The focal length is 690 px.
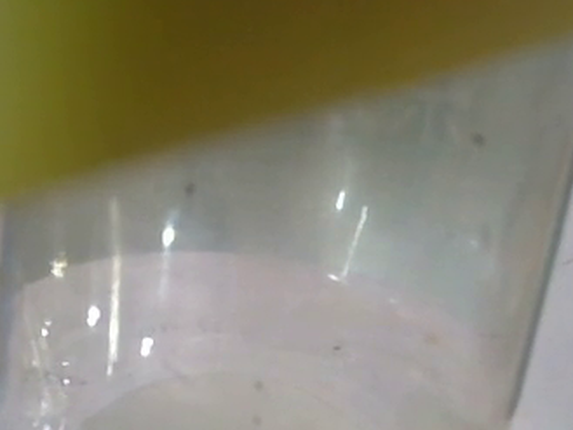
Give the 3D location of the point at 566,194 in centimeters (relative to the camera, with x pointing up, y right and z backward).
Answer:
(0.9, 13.7, -35.6)

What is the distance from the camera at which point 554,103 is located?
39.4 centimetres

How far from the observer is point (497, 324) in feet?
1.08

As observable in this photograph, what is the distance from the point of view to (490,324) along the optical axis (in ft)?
1.08

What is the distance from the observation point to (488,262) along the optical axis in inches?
13.90

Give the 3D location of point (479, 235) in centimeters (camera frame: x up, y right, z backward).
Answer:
(-1.1, 9.8, -36.5)

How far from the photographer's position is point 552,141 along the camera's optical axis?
1.245ft

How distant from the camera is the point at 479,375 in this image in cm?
31.4

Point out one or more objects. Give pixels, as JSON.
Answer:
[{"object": "clear plastic bottle", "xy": [262, 427]}]

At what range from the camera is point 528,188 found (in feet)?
1.21

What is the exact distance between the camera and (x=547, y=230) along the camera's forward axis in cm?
34.7
